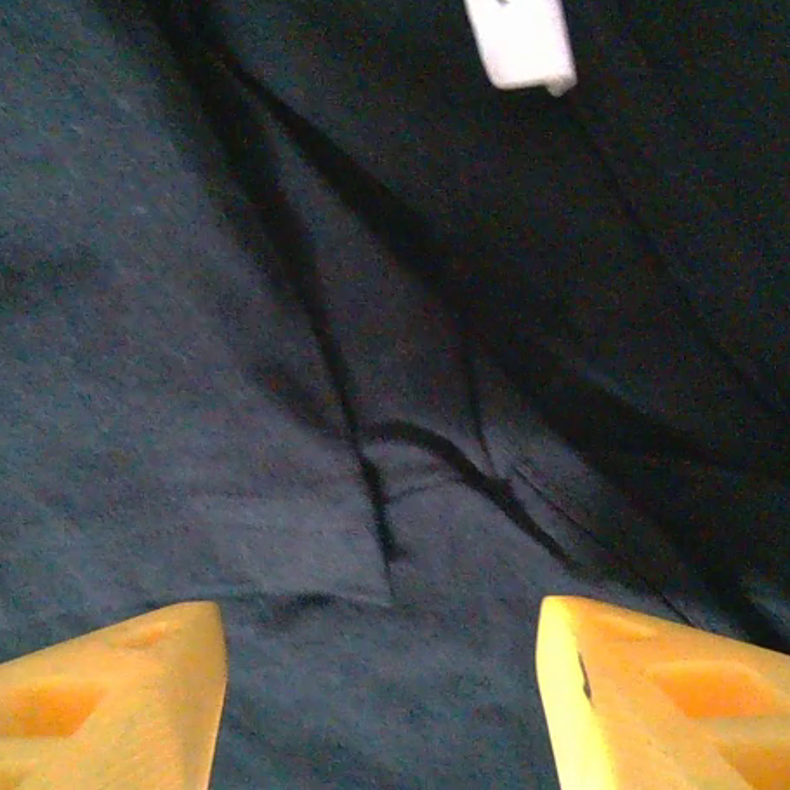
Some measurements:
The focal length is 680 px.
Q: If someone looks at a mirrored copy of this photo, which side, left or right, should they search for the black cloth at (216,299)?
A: Right.
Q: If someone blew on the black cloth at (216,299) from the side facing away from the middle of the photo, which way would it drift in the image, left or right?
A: Right.
